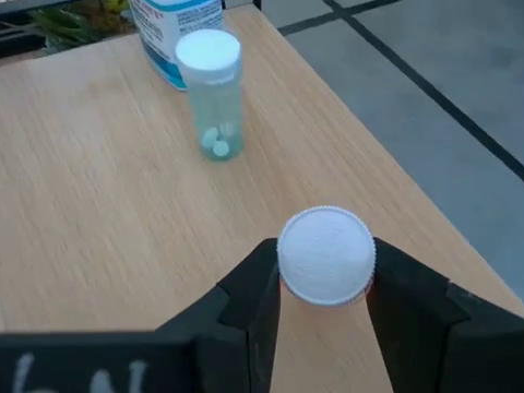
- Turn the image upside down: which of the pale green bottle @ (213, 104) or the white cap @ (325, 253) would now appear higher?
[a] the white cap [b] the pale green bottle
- [a] the white cap
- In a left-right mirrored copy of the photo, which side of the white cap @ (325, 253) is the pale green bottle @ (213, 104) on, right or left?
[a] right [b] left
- [a] right
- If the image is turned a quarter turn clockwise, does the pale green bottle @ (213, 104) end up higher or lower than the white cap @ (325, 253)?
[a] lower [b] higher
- [b] higher
